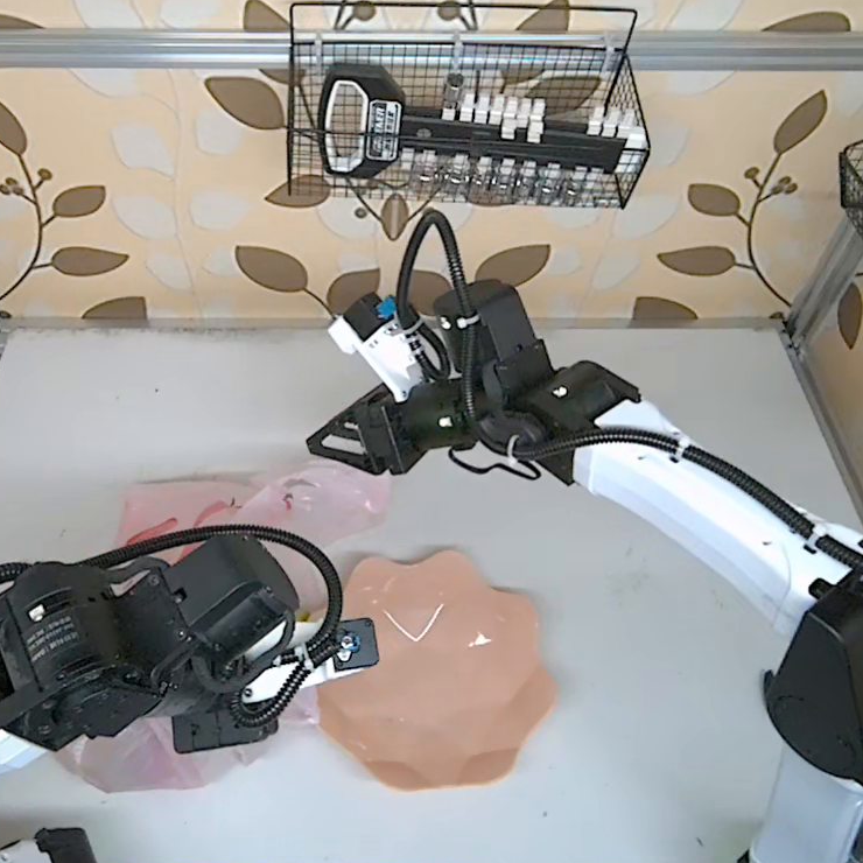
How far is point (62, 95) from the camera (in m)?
0.993
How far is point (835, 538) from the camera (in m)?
0.494
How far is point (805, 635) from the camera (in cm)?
47.1
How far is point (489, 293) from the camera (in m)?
0.646
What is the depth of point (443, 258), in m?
0.623
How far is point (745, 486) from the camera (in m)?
0.528
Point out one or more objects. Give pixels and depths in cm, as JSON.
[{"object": "black socket set holder", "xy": [367, 127], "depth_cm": 85.7}]
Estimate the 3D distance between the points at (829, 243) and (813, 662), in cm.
86.3
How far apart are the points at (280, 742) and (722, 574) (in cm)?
49.5
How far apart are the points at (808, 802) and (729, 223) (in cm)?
78.2
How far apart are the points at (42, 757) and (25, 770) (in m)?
0.010
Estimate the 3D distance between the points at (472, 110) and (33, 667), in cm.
65.5
